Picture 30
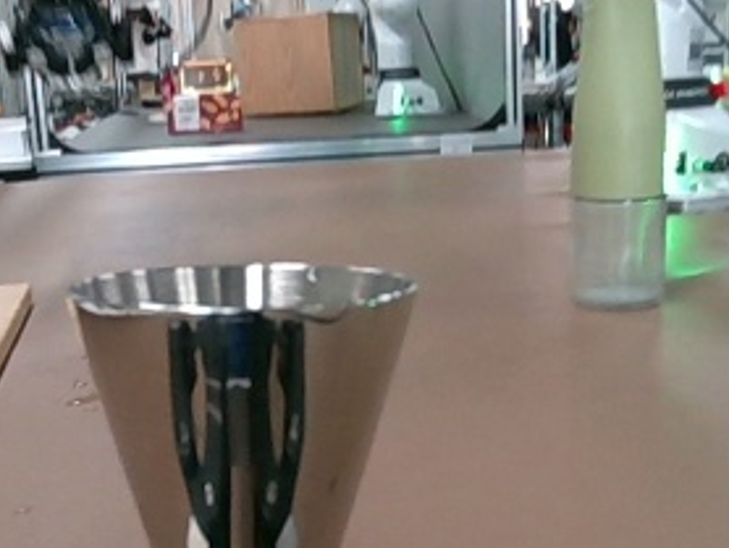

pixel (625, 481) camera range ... 47.2 cm
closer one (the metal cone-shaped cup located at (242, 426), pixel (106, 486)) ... the metal cone-shaped cup located at (242, 426)
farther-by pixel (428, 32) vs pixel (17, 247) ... 201.0 cm
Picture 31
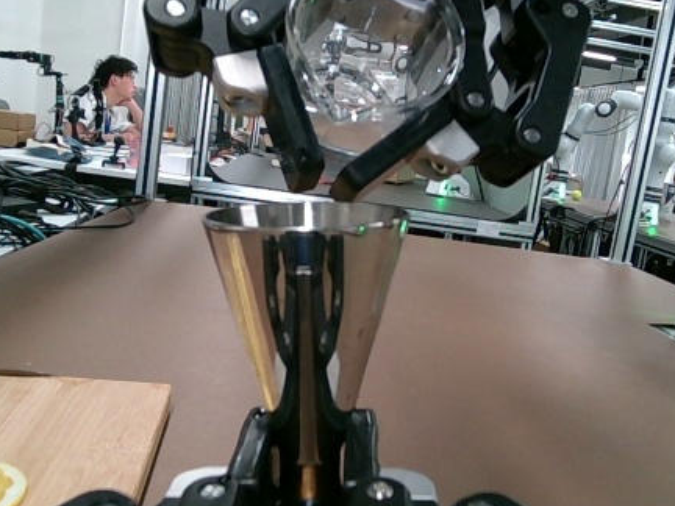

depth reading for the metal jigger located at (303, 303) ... 12.4 cm
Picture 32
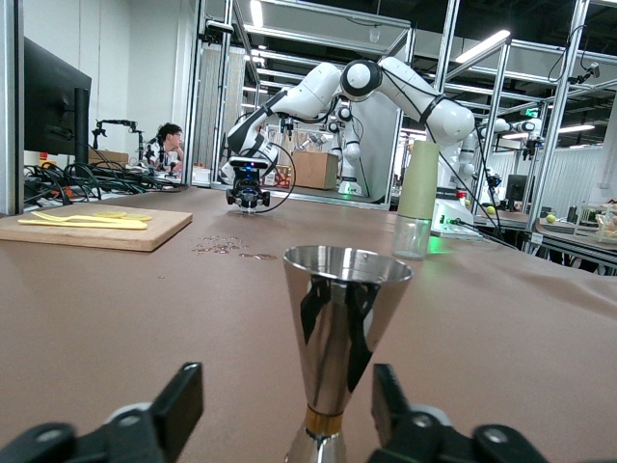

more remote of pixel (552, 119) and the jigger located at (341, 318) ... pixel (552, 119)
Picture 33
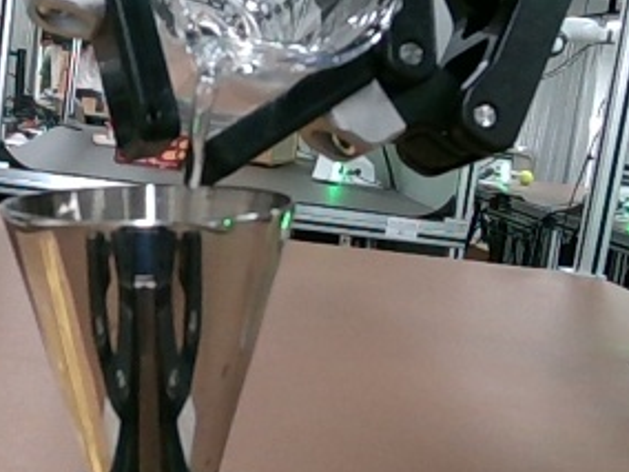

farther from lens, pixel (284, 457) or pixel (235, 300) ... pixel (284, 457)
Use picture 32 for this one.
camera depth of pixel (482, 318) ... 44.4 cm
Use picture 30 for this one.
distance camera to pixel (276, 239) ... 113.4 cm
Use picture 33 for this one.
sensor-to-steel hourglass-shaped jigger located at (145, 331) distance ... 12.1 cm
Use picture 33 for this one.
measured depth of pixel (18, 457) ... 49.8 cm
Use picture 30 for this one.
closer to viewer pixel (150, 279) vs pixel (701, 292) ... pixel (150, 279)
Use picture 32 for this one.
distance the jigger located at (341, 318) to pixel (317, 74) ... 120.5 cm
